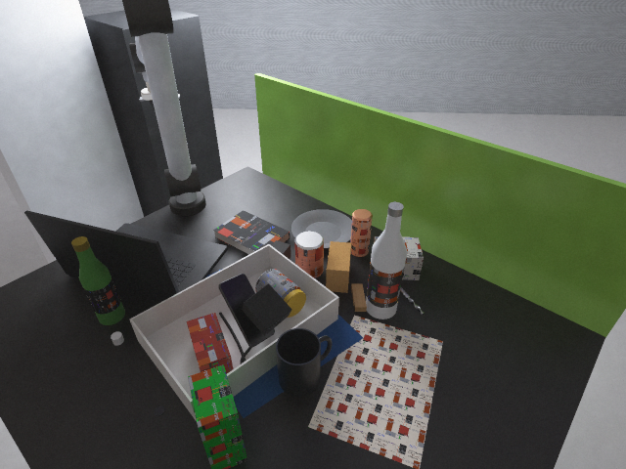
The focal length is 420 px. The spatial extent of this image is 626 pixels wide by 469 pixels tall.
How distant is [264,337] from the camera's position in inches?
36.90

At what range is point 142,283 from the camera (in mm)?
1010

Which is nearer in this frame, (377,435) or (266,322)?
(377,435)

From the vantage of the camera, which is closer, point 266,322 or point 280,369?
point 280,369

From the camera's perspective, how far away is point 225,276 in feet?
3.42

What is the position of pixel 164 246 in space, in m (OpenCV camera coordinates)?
(-0.423, 0.035, 1.195)

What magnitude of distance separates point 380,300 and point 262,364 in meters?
0.30

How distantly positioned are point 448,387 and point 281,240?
590 millimetres

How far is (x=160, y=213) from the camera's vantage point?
1.35 meters

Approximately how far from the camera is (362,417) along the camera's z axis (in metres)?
0.81

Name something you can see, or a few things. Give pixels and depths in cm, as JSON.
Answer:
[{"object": "bottle", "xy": [98, 284], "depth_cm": 91.1}, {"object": "box", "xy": [338, 267], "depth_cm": 103.4}, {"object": "can", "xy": [361, 233], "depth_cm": 112.1}]

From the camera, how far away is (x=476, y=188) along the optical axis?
109.2cm

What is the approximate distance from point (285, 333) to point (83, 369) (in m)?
0.45

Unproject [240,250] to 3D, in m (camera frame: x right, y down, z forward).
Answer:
(-0.209, 0.046, 1.201)

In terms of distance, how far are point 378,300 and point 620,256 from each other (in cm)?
54.8

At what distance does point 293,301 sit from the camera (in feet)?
3.18

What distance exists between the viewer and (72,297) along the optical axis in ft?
3.46

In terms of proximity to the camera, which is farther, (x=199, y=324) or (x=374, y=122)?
(x=374, y=122)
